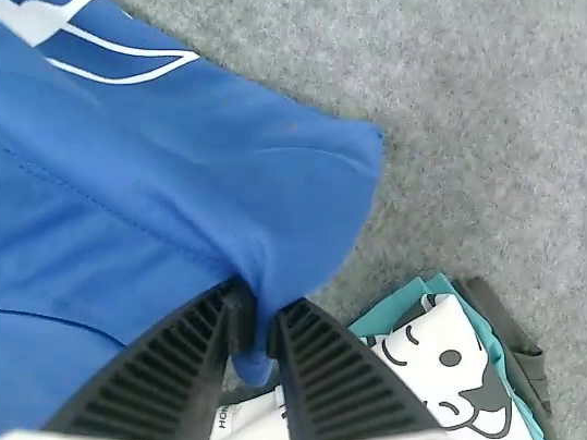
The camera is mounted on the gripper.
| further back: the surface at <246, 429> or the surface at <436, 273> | The surface at <436, 273>. |
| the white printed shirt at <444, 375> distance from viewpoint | 9.8 in. |
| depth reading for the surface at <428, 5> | 11.1 in. |
